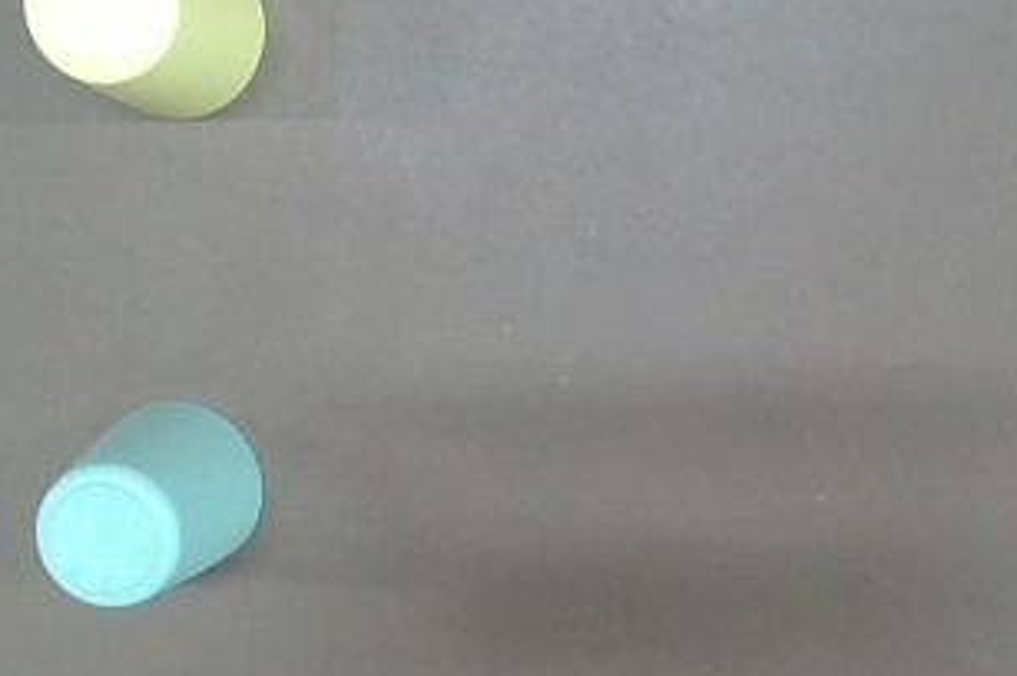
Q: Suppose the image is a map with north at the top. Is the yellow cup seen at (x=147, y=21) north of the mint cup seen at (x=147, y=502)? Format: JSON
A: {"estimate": "yes"}
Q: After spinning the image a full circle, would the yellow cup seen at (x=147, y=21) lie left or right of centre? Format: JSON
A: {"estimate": "left"}
